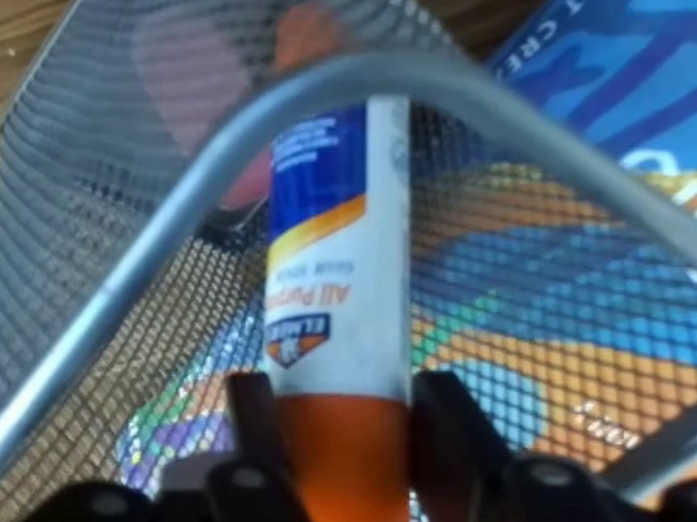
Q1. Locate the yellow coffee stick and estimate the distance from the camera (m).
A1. No yellow coffee stick in view, so I can't say.

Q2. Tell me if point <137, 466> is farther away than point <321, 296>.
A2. Yep

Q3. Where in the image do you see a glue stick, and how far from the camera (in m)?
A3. <327, 290>, 0.169 metres

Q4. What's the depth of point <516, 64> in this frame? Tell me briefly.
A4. About 0.207 metres.

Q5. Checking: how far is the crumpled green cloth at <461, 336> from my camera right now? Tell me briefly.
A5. I can't find the crumpled green cloth in this picture.

